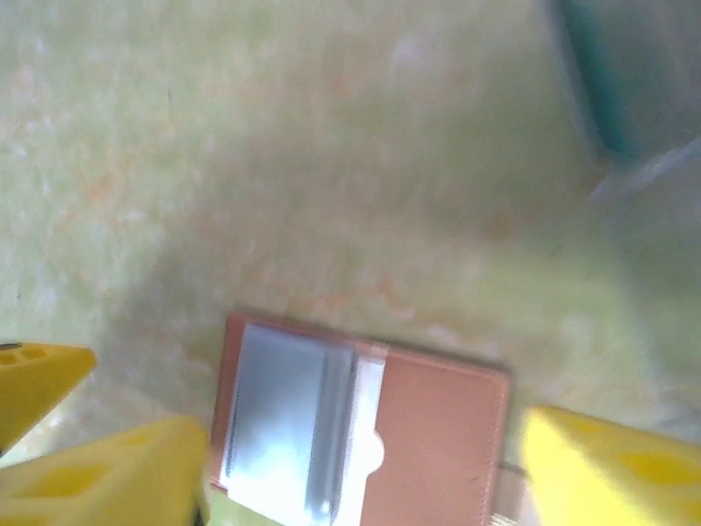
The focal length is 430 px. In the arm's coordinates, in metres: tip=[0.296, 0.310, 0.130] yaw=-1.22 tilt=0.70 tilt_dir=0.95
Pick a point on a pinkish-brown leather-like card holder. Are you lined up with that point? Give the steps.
Pinkish-brown leather-like card holder: pixel (342, 430)
Going straight down, the gripper lands at: (470, 367)
Error right in the image ≈ -0.066 m
Error up in the image ≈ -0.034 m
Image right, in the arm's axes = (cos(yaw), sin(yaw)) = (cos(-1.22), sin(-1.22)) = (0.344, -0.939)
Image up, in the arm's axes = (-sin(yaw), cos(yaw)) = (0.939, 0.344)
Move = error right × image right + error up × image up = -0.066 × (0.344, -0.939) + (-0.034) × (0.939, 0.344) = (-0.055, 0.050) m
New position = tip + move = (0.296, 0.310) + (-0.055, 0.050) = (0.241, 0.360) m
Distance to move = √((-0.055)² + 0.050²) = 0.074 m
Lined up (within 0.02 m)? 0.074 ≥ 0.02, so no
